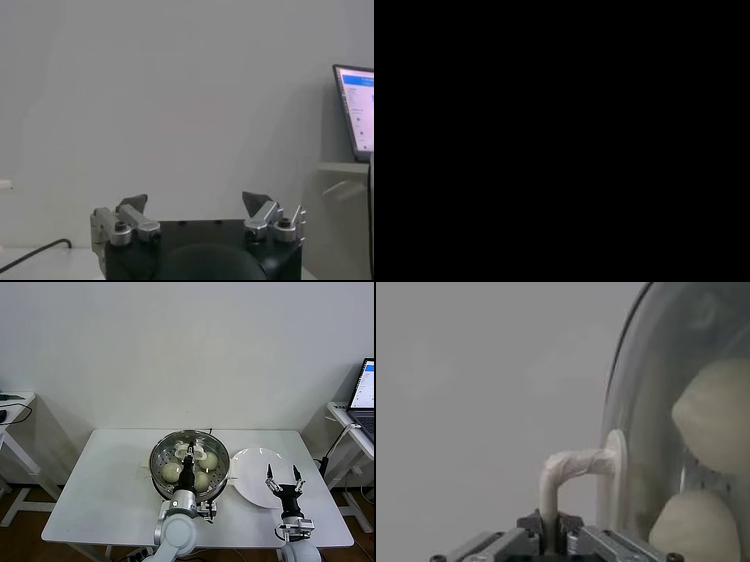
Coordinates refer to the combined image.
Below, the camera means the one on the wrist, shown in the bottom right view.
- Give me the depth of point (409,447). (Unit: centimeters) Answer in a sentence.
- Relative to the camera, point (409,447) sits at a depth of 51.4 cm.
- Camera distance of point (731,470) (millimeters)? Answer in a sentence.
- From where the picture was taken, point (731,470) is about 241 mm away.
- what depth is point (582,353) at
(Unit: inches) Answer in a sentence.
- Point (582,353) sits 22.2 in from the camera.
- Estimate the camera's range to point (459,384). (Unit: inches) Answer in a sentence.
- The camera is separated from point (459,384) by 21.0 in.
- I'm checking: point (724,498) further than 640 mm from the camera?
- No
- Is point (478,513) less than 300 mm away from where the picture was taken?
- No
